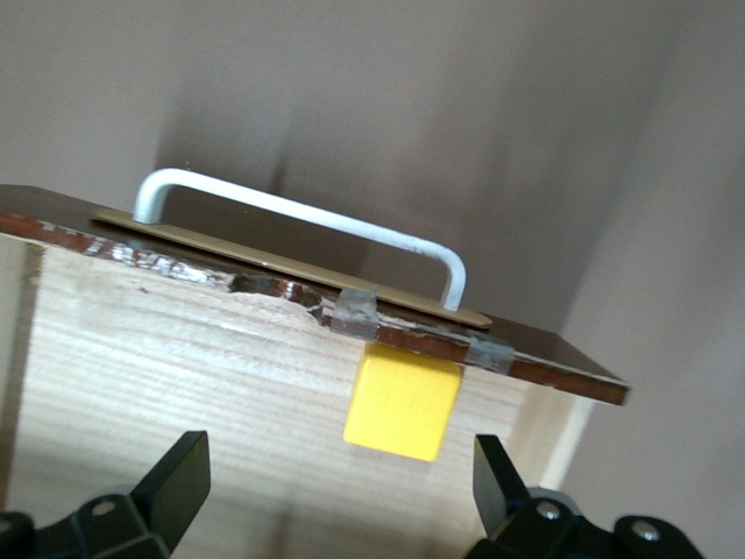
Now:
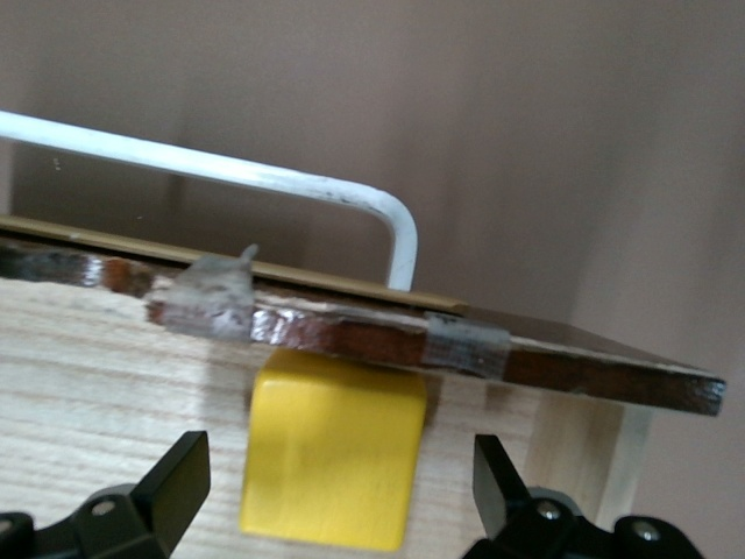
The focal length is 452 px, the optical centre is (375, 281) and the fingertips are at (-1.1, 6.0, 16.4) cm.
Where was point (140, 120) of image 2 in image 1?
[252, 138]
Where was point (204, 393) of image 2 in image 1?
[311, 355]
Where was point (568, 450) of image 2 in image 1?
[542, 415]
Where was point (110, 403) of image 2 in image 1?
[251, 355]
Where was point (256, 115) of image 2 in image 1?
[340, 141]
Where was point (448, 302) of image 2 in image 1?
[480, 321]
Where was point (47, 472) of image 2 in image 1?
[208, 393]
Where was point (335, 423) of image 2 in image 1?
[406, 387]
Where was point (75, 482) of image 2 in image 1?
[224, 402]
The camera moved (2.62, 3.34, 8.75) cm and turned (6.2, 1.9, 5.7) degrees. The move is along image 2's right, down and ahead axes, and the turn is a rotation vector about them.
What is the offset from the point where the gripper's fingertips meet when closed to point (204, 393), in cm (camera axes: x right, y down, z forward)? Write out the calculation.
Match in image 1: (311, 355)
Lens distortion: small
With the camera's turn undone = (311, 355) rotated by (-6.2, -1.9, -5.7) degrees = (304, 414)
Shift in x = 304 - 204 = 100 px
Pixels from centre = 304 - 375 = -71 px
Depth = (focal length * move right - pixels from centre * move ahead) / shift = (452 * 2.62 - (-71) * 8.75) / 100 = (1184.24 - (-621.25)) / 100 = 1805.49 / 100 = 18.1 cm
Right of the camera = (x - centre x) * depth / focal length = (204 - 375) * 18.1 / 452 = -6.8 cm
Down from the camera = (y - centre y) * depth / focal length = (393 - 281) * 18.1 / 452 = 4.5 cm
Offset = (right, down, depth) - fingertips = (-6.8, 4.5, 18.1) - (-1.1, 6.0, 16.4) = (-5.7, -1.5, 1.7) cm
Between the fingers? no
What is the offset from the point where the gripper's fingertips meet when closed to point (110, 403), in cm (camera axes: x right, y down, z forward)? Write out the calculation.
Match in image 1: (251, 355)
Lens distortion: small
With the camera's turn undone = (251, 355) rotated by (-6.2, -1.9, -5.7) degrees = (242, 421)
Shift in x = 242 - 110 = 132 px
Pixels from centre = 242 - 375 = -133 px
Depth = (focal length * move right - pixels from centre * move ahead) / shift = (452 * 2.62 - (-133) * 8.75) / 132 = (1184.24 - (-1163.75)) / 132 = 2347.99 / 132 = 17.8 cm
Right of the camera = (x - centre x) * depth / focal length = (110 - 375) * 17.8 / 452 = -10.4 cm
Down from the camera = (y - centre y) * depth / focal length = (403 - 281) * 17.8 / 452 = 4.8 cm
Offset = (right, down, depth) - fingertips = (-10.4, 4.8, 17.8) - (-1.1, 6.0, 16.4) = (-9.3, -1.2, 1.4) cm
Between the fingers? no
